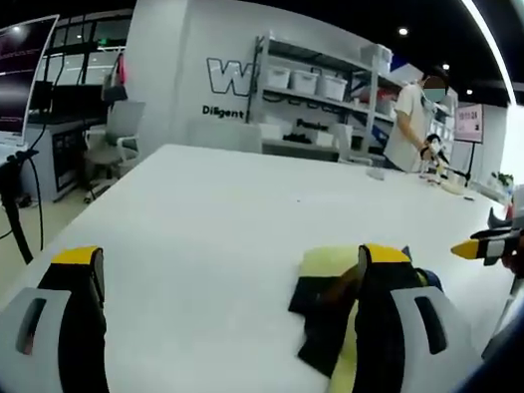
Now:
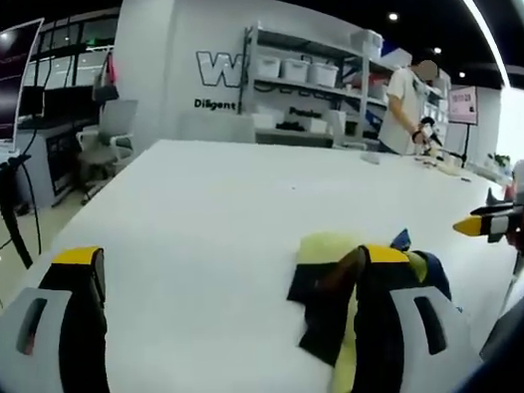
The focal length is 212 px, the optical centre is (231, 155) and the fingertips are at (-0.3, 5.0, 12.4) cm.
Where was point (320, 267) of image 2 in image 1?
[322, 281]
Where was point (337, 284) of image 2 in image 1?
[338, 298]
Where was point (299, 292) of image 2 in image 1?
[300, 304]
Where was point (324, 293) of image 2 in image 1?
[325, 306]
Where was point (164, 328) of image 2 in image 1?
[164, 331]
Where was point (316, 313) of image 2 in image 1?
[316, 325]
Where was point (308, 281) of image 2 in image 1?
[310, 294]
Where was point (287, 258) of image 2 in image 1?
[290, 270]
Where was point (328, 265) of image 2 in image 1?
[330, 279]
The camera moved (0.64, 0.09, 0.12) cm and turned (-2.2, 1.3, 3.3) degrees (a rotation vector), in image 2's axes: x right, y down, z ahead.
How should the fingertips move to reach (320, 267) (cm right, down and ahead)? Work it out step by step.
Same point in image 1: (322, 281)
Lens distortion: too large to triangulate
Depth ≈ 21.4 cm
Right of the camera ≈ 10.9 cm
Down from the camera ≈ 13.6 cm
Offset = (right, down, depth) - fingertips = (10.9, 13.6, 21.4) - (-0.3, 5.0, 12.4) = (11.2, 8.6, 9.0) cm
Would closing now pinch that exact spot? no
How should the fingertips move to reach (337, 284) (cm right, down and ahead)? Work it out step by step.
Same point in image 1: (338, 298)
Lens distortion: too large to triangulate
Depth ≈ 18.2 cm
Right of the camera ≈ 11.8 cm
Down from the camera ≈ 14.4 cm
Offset = (right, down, depth) - fingertips = (11.8, 14.4, 18.2) - (-0.3, 5.0, 12.4) = (12.1, 9.4, 5.8) cm
Would closing now pinch that exact spot? no
